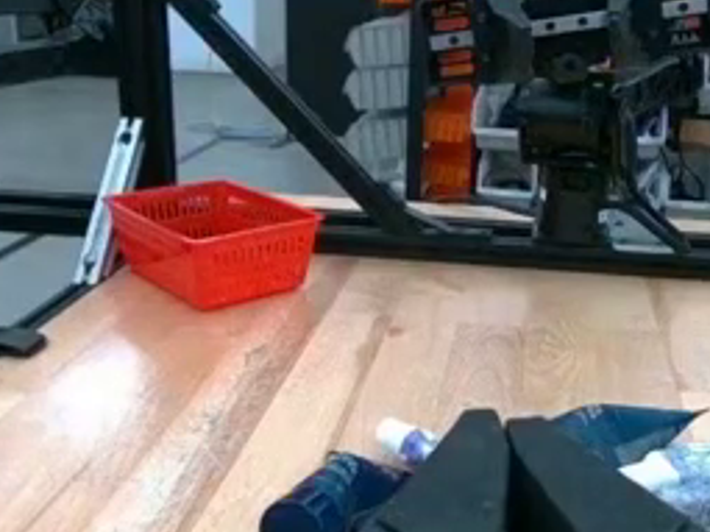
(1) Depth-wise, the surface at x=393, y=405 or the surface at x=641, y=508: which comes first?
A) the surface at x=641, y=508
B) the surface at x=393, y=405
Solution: A
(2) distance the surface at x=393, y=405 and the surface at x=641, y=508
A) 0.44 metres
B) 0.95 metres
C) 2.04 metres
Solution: A
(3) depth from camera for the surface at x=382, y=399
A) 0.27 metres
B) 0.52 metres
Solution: B
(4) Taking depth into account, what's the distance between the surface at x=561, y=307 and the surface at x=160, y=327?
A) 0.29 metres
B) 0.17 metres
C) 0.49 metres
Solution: A
